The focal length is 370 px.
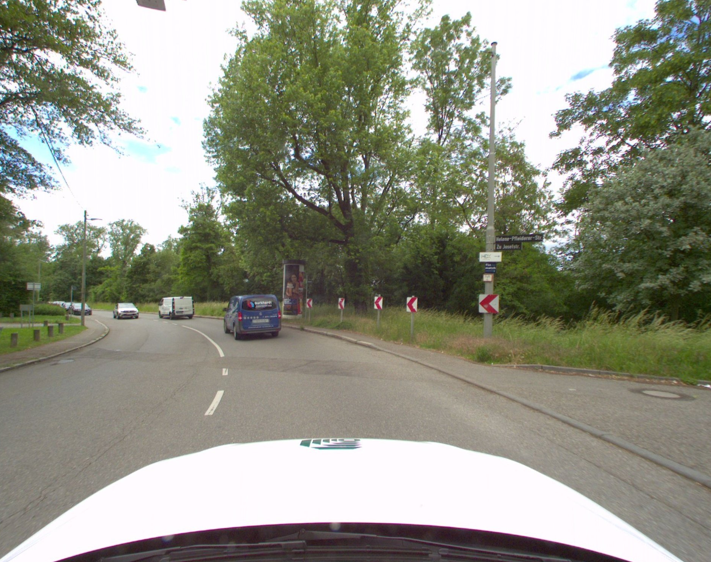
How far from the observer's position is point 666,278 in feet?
37.1

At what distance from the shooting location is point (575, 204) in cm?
1941

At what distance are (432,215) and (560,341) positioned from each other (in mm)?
9969

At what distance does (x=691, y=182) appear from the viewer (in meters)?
10.9

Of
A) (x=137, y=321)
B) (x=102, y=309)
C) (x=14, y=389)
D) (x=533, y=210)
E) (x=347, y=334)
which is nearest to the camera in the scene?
(x=14, y=389)

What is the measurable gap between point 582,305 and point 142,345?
843 inches

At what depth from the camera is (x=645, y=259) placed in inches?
488

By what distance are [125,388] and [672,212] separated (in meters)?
14.8

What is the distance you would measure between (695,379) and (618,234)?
20.8 ft

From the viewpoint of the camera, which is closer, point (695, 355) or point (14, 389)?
point (14, 389)

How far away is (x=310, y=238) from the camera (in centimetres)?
2188

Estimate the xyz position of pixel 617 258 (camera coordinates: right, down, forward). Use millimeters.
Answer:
(8412, -669, 12770)

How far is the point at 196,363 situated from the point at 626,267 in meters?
13.1

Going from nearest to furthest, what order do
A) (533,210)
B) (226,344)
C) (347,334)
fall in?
(226,344) < (347,334) < (533,210)

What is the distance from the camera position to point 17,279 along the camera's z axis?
26.3m

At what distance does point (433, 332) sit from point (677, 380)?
610 centimetres

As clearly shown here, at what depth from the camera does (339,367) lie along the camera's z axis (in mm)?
8437

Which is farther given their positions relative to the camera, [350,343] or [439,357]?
[350,343]

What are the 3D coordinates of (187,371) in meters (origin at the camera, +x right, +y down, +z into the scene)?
(-4.06, 2.14, 8.42)

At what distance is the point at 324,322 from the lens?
19.2 meters

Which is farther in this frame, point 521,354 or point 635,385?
point 521,354

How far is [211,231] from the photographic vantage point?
4499cm

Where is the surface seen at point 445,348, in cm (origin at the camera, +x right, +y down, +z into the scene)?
(250, 192, 1069)
